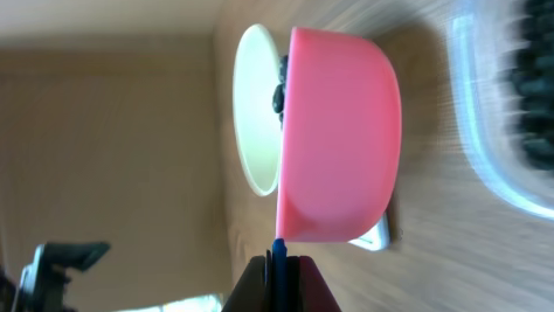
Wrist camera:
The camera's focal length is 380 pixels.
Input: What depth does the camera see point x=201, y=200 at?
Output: About 113.5 centimeters
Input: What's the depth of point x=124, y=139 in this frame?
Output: About 107.1 centimeters
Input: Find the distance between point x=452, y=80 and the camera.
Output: About 26.4 centimeters
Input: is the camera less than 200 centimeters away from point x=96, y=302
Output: Yes
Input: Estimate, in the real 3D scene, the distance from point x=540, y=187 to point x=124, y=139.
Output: About 106.8 centimeters
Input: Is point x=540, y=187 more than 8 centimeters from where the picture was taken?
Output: Yes
